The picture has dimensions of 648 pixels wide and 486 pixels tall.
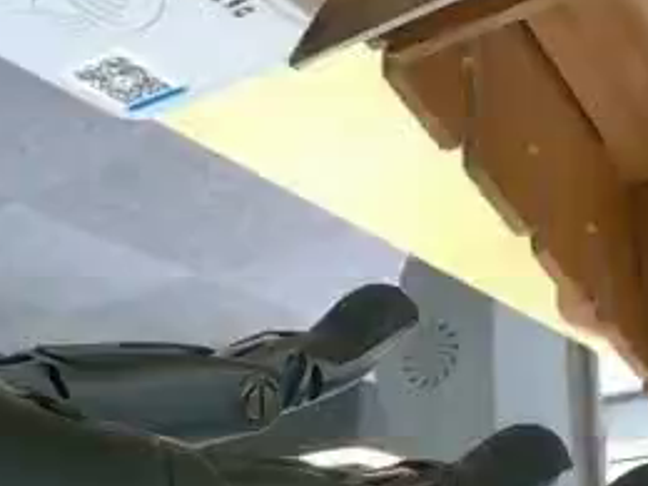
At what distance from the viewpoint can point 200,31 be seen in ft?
0.957

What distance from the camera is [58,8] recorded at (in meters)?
0.286

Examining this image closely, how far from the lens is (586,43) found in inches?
9.52

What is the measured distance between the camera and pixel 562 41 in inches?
9.60

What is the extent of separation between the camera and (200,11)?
28.4cm
